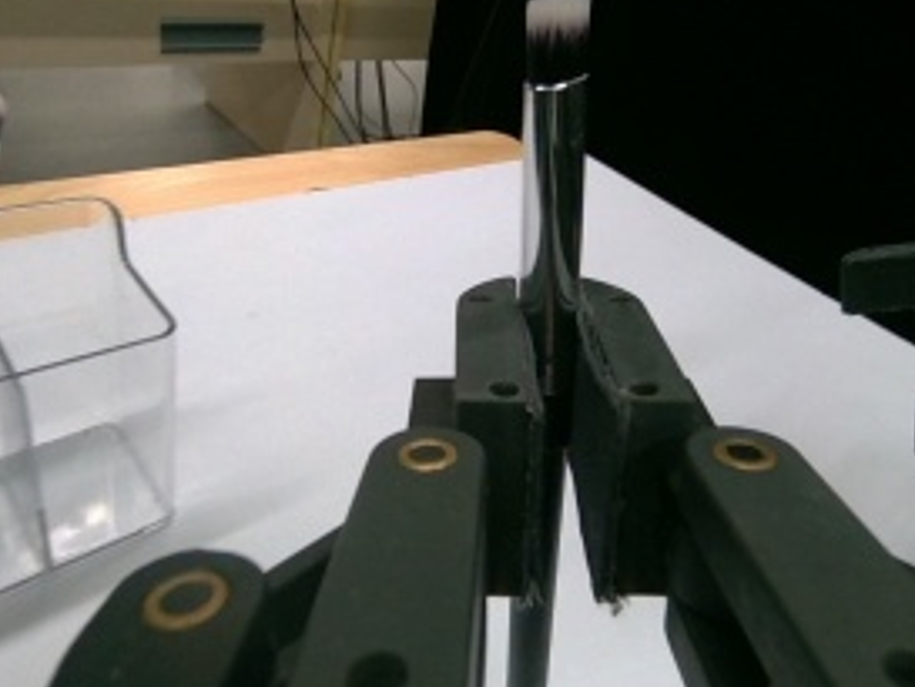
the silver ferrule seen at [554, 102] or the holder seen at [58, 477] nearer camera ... The silver ferrule.
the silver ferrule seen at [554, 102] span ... 4.0cm.
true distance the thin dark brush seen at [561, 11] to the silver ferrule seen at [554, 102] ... 1.0cm.
